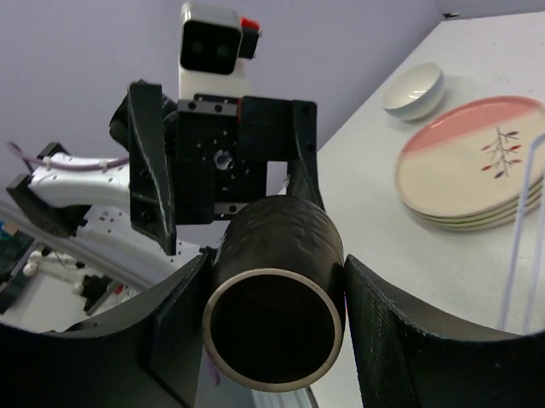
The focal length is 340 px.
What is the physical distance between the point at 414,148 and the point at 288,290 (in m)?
0.478

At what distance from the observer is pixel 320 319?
12.5 cm

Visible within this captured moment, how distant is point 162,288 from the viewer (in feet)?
0.332

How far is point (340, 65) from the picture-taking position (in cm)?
81.4

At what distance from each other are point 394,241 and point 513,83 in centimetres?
31.9

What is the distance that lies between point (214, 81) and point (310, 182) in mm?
109

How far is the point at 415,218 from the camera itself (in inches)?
19.99

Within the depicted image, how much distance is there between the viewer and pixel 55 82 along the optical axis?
662 millimetres

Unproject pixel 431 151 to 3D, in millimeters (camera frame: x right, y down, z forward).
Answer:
(231, -88, 507)

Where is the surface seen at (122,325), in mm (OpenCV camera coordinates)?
(-34, 25, 72)

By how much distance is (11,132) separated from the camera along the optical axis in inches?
26.71

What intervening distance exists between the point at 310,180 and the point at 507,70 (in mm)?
524

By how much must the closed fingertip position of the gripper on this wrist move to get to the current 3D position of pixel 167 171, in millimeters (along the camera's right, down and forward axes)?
(-66, -41, 53)

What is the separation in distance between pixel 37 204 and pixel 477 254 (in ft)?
1.922

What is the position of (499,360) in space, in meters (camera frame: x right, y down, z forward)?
(0.028, 0.019, 0.042)

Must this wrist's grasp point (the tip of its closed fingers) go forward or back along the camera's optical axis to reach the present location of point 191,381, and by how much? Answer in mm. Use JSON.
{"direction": "back", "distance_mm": 46}

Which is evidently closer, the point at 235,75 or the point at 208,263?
the point at 208,263

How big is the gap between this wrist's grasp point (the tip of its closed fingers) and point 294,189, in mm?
109

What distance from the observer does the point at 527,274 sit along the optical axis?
357 millimetres

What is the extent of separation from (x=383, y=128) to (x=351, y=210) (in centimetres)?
20.9

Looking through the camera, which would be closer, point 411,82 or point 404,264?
point 404,264

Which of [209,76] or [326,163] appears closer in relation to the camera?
[209,76]

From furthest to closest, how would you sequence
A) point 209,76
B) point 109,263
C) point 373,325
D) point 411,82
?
point 109,263
point 411,82
point 209,76
point 373,325

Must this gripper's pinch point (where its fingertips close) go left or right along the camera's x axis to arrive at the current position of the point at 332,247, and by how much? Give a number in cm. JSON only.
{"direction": "right", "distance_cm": 2.4}

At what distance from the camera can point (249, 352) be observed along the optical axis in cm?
12.6

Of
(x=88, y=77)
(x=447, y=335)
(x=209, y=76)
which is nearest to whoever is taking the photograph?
(x=447, y=335)

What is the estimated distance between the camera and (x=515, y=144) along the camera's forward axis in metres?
0.416
